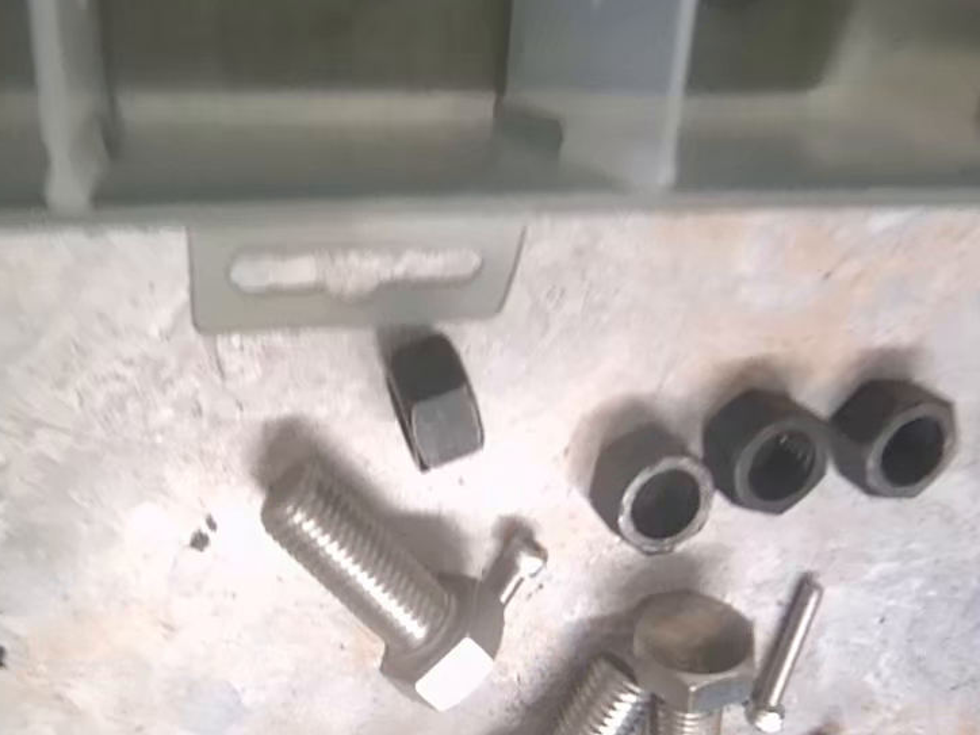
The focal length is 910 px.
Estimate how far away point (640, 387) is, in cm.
18.3
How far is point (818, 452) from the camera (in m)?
0.183
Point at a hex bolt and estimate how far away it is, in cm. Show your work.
Pixel: (806, 594)
Edges: (760, 730), (809, 575)
Size in pixels = sqrt((809 - 760)^2 + (730 - 575)^2) = 163 px
True size ≈ 3.7 cm
Depth = focal length * true size / size in pixels = 910 * 3.7 / 163 = 20.7 cm
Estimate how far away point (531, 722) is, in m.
0.214
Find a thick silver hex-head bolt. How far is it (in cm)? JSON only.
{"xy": [688, 634], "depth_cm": 19.5}
